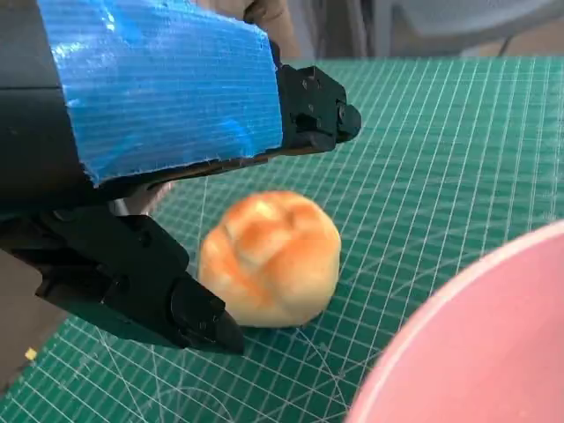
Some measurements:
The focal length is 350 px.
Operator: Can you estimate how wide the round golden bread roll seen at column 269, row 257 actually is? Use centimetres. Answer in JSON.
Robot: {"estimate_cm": 7.5}
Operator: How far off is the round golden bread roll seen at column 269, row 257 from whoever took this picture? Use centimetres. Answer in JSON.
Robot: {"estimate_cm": 16.6}
